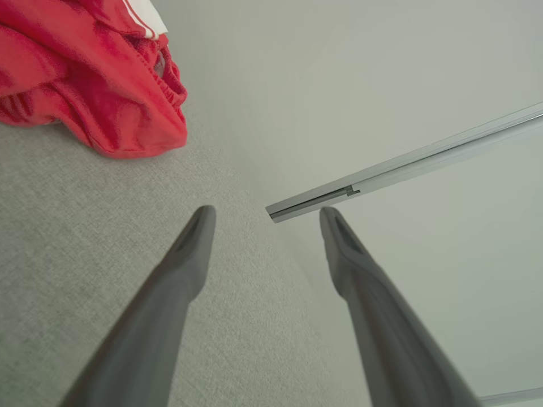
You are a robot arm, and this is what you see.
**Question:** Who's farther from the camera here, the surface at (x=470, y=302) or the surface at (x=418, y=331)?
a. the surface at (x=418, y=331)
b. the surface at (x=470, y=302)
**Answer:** b

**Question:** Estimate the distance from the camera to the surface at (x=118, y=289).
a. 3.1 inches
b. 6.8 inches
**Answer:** b

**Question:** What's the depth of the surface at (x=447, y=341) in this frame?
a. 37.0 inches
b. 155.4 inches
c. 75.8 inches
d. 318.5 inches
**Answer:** a

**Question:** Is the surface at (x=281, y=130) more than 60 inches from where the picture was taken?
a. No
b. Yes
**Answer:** a

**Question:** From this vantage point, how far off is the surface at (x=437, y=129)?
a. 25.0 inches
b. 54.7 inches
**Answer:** a

